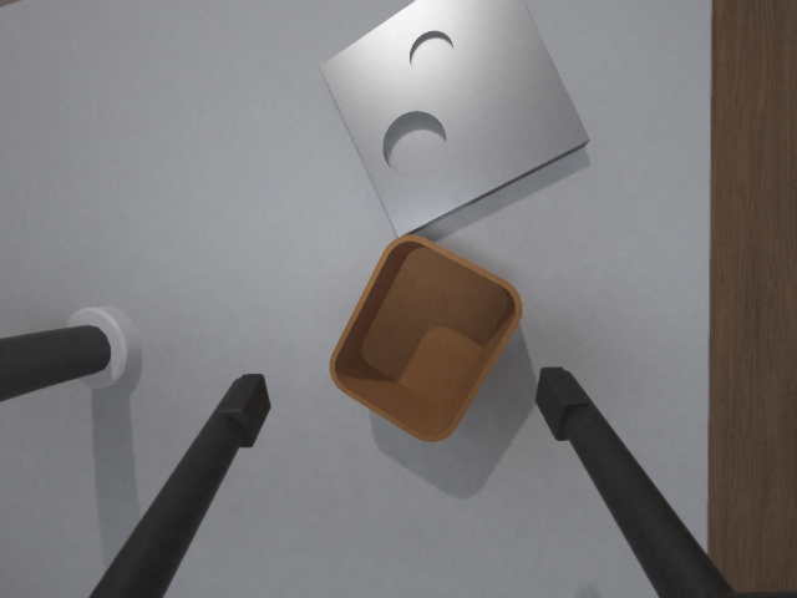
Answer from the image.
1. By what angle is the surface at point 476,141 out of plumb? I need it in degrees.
90
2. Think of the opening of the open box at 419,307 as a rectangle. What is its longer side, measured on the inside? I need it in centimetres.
12.2
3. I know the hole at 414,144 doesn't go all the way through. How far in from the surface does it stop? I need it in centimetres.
1.2
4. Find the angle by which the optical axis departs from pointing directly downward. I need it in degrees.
13
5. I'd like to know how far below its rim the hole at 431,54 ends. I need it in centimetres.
0.4
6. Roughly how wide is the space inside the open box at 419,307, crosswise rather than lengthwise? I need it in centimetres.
9.7
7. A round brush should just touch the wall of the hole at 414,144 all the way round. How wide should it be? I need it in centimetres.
5.4
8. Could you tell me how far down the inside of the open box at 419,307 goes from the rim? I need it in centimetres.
6.4
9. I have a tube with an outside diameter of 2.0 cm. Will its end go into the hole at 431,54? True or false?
True
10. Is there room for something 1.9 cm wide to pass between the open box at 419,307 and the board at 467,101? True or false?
False
